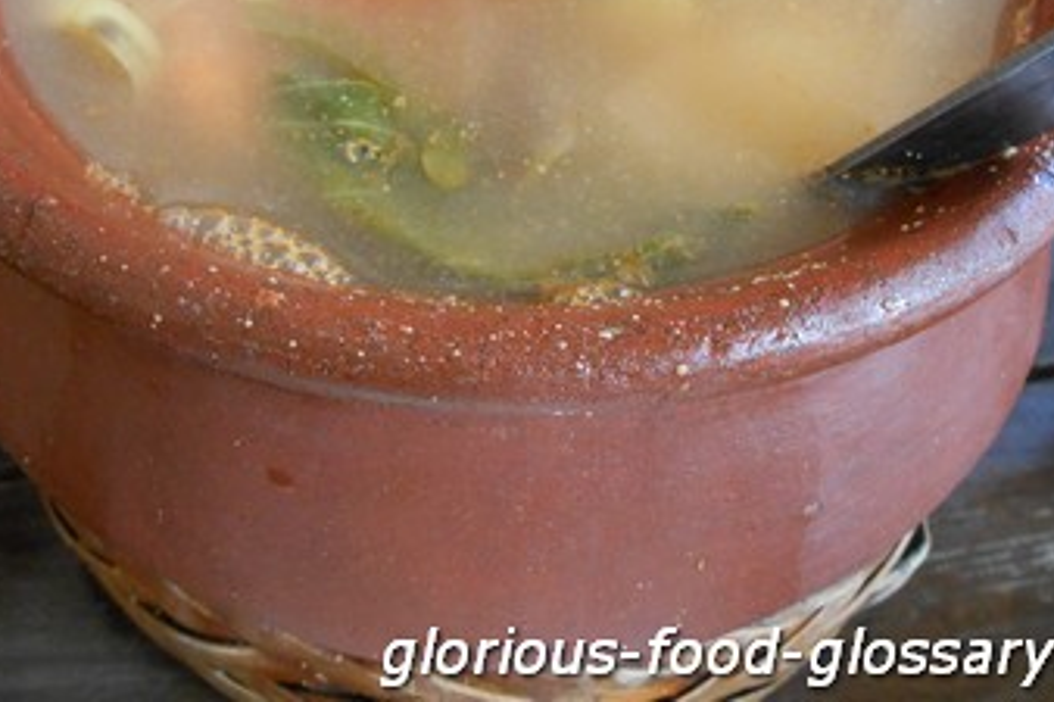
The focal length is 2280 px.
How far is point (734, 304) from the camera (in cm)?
33.1
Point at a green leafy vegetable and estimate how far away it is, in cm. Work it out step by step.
Pixel: (435, 185)
Edges: (275, 95), (659, 282)
Size in pixels = sqrt((659 - 275)^2 + (282 - 95)^2) = 427 px
Actual size: about 7.2 cm
Distance from the camera = focal length * actual size / size in pixels = 2280 * 7.2 / 427 = 38.4 cm
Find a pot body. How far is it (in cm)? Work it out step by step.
Pixel: (475, 478)
Edges: (17, 460), (952, 478)
Size in pixels = sqrt((952 - 17)^2 + (478 - 460)^2) = 935 px
Actual size: about 14.8 cm
Distance from the camera = focal length * actual size / size in pixels = 2280 * 14.8 / 935 = 36.1 cm
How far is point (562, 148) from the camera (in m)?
0.393
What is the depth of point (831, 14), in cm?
42.2
